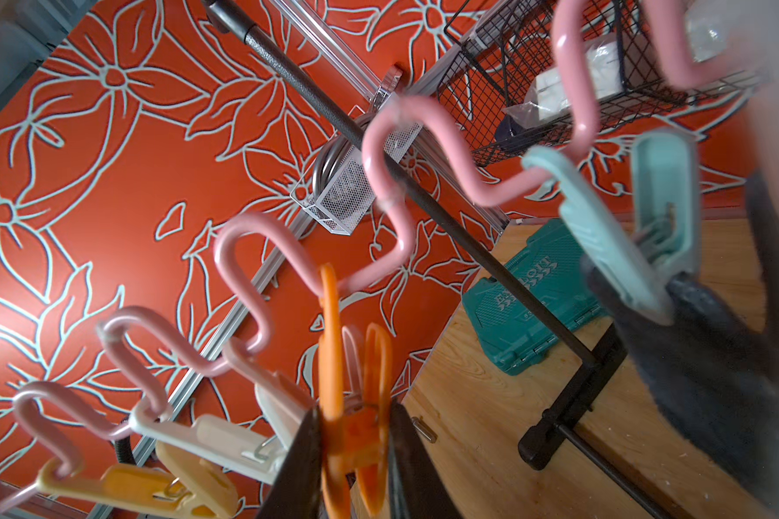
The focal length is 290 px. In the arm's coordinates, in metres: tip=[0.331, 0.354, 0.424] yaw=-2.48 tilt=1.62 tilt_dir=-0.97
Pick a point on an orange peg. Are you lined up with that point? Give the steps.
Orange peg: at (343, 434)
Where the gripper would land if lowered straight down: below the picture
Error right in the picture ~ 0.005 m
Error up in the picture ~ -0.011 m (measured in the arm's xy plane; from this camera angle, the point appears above the landing spot)
Picture right, in the arm's axes = (cos(yaw), sin(yaw)) = (cos(-2.48), sin(-2.48)) = (-0.789, -0.614)
Picture up, in the arm's axes = (-sin(yaw), cos(yaw)) = (0.614, -0.789)
Move = error right * picture right + error up * picture up = 0.005 * (-0.789, -0.614) + (-0.011) * (0.614, -0.789) = (-0.011, 0.006) m
Target = tip + move = (0.331, 0.354) + (-0.011, 0.006) = (0.320, 0.360) m
Distance to move = sqrt((-0.011)**2 + 0.006**2) = 0.013 m
Lined up (within 0.02 m)? 0.013 < 0.02, so yes
